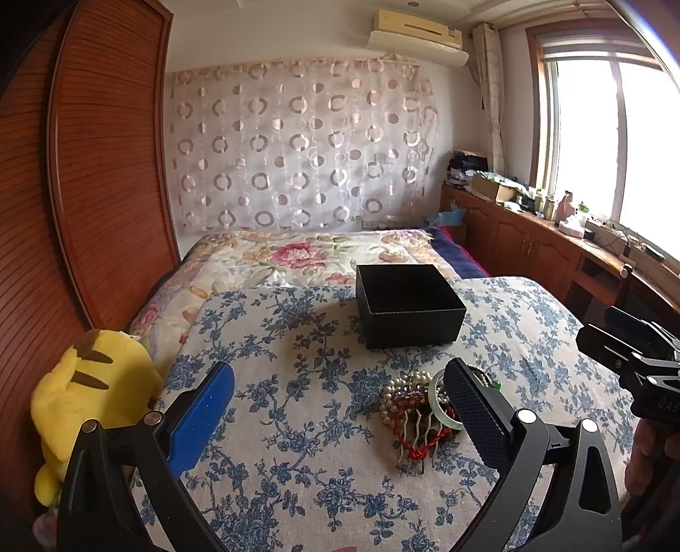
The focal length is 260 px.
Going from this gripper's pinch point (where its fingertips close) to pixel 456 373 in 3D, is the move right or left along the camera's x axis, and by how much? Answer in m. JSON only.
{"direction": "right", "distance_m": 0.049}

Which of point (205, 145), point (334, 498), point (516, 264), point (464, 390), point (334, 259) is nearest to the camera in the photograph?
point (464, 390)

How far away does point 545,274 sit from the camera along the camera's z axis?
117.6 centimetres

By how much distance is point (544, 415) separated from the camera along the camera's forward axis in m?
0.210

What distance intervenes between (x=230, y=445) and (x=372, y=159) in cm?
219.8

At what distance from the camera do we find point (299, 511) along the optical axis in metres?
0.154

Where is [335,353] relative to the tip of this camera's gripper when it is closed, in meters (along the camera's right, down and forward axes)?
(-0.006, 0.045, 0.189)

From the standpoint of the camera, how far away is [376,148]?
6.360 feet

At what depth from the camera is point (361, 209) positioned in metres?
2.201

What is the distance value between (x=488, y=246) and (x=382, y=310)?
1.672 metres

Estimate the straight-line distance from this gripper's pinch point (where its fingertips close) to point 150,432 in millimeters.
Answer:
96

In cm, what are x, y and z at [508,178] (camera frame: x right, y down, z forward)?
(144.5, -95.4, 176.3)

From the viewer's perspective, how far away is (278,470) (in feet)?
0.611

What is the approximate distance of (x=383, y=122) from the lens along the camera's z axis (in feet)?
5.981

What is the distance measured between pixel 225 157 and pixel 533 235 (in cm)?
228.4

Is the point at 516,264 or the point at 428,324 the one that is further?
the point at 516,264

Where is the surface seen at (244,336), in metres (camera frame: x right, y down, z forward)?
(-0.132, 0.065, 0.342)

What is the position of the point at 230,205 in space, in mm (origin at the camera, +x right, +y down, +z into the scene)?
(-913, -699, 1984)

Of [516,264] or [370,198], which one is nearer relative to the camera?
[516,264]

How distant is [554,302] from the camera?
1.335 ft

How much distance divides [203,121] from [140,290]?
155.9 centimetres

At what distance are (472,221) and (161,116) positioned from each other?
2172mm

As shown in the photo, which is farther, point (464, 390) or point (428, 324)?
point (428, 324)

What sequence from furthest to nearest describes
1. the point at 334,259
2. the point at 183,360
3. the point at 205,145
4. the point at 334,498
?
the point at 205,145 > the point at 334,259 > the point at 183,360 > the point at 334,498

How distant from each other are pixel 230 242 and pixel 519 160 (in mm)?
2237

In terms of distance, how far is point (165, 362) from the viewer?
561 millimetres

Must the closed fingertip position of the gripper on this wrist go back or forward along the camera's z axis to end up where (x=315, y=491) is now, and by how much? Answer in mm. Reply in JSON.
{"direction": "forward", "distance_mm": 40}
